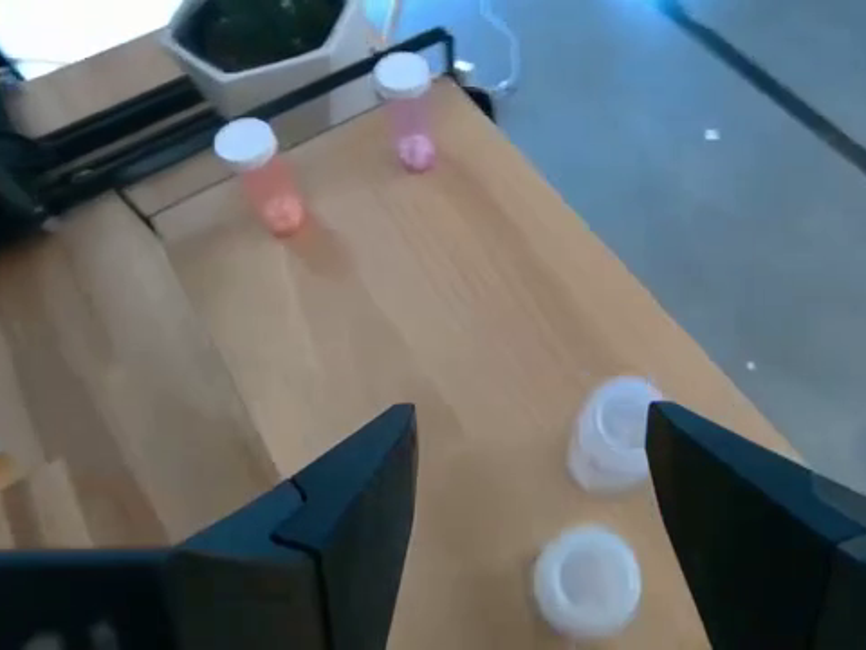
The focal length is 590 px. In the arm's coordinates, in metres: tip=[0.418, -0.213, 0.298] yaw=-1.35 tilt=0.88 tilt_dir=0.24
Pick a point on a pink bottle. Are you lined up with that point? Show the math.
Pink bottle: pixel (244, 141)
Where the gripper would land if lowered straight down: (523, 552)
Offset right in the image ≈ -0.123 m
Offset up in the image ≈ 0.166 m
Image right, in the arm's axes = (cos(yaw), sin(yaw)) = (cos(-1.35), sin(-1.35)) = (0.219, -0.976)
Image up, in the arm's axes = (-sin(yaw), cos(yaw)) = (0.976, 0.219)
Move = offset right × image right + offset up × image up = -0.123 × (0.219, -0.976) + 0.166 × (0.976, 0.219) = (0.135, 0.156) m
Target = tip + move = (0.418, -0.213) + (0.135, 0.156) = (0.553, -0.057) m
Length of the move = √(0.135² + 0.156²) = 0.206 m
Lined up (within 0.02 m)? 0.206 ≥ 0.02, so no
